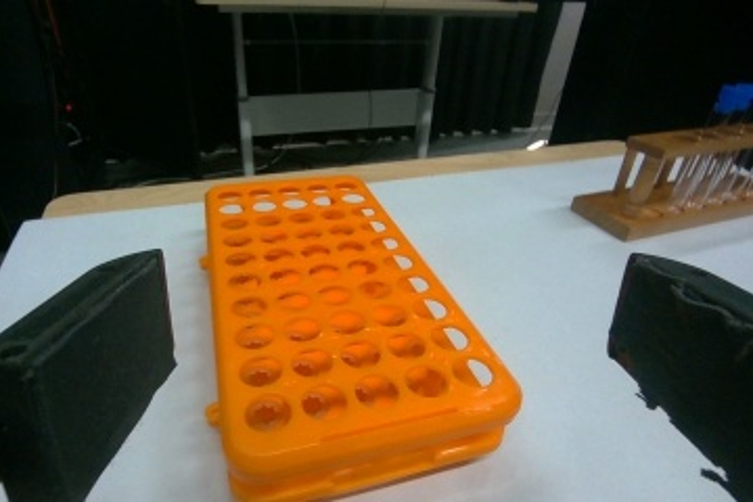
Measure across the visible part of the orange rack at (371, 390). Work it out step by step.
Physical size: about 12.5 cm
Edges: (216, 341), (477, 334)
Size in pixels = sqrt((477 - 216)^2 + (341 - 334)^2) = 261 px
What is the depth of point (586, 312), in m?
0.317
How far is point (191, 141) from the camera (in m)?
1.648
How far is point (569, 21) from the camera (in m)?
2.518
